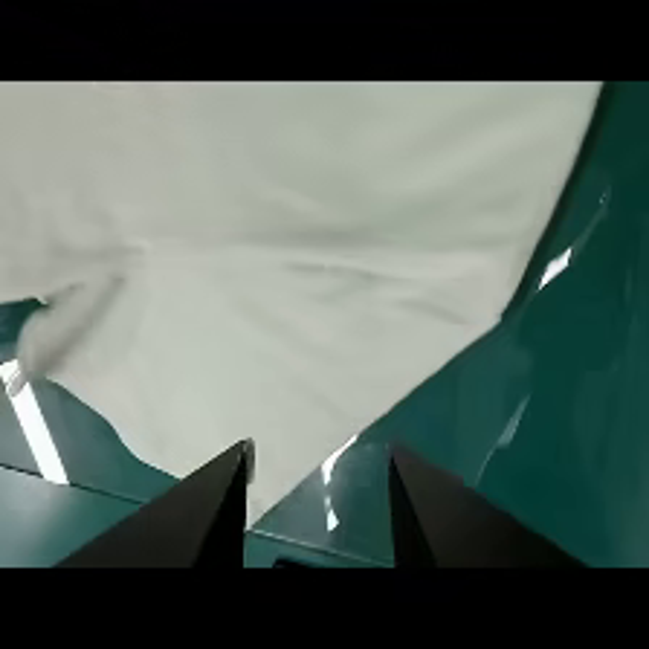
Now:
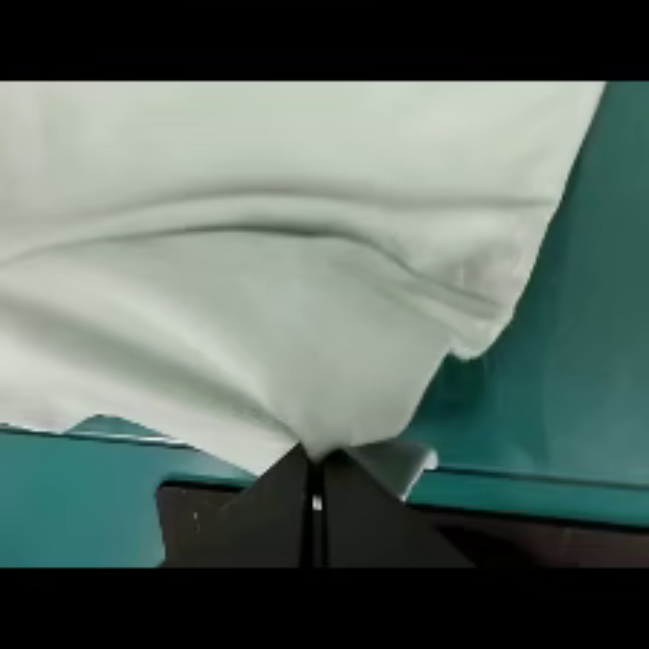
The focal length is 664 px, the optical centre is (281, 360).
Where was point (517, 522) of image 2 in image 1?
out of view
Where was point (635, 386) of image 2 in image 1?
out of view
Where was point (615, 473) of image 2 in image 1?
out of view
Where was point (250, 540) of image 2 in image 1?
on the gripper
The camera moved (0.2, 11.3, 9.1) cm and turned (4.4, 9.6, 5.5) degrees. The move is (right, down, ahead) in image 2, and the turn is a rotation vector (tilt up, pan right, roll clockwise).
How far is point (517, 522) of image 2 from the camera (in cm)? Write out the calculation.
Match in image 1: out of view, so can't triangulate
Depth by eye ≈ 28.3 cm
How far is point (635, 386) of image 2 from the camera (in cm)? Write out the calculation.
Match in image 1: out of view, so can't triangulate
Depth by eye ≈ 24.5 cm
